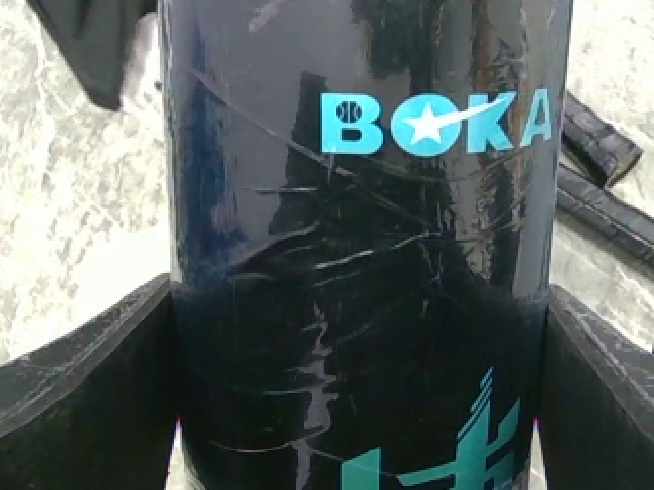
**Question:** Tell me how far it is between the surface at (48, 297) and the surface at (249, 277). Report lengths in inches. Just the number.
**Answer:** 13

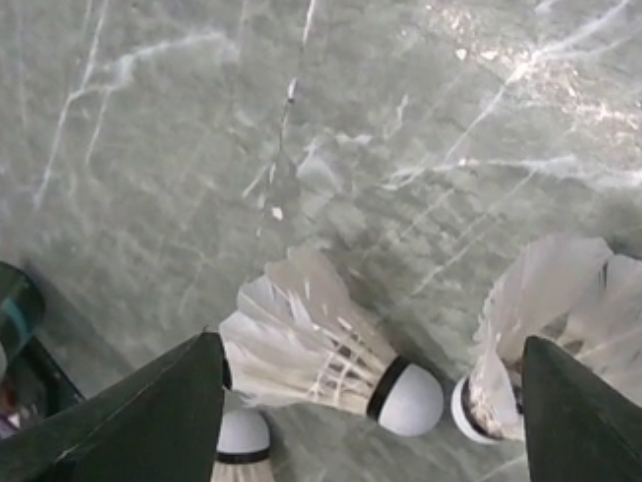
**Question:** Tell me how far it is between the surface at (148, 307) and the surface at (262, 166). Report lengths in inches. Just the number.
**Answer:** 6

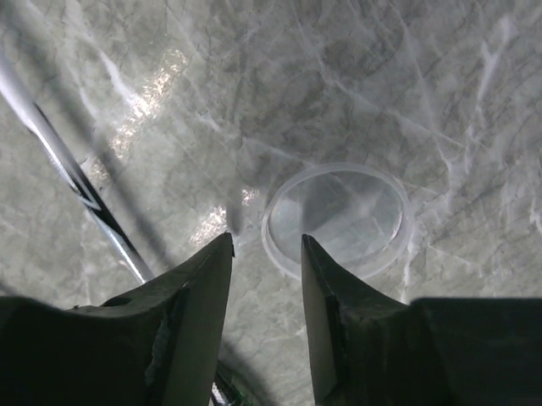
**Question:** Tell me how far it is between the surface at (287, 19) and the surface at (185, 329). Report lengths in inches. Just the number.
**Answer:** 4

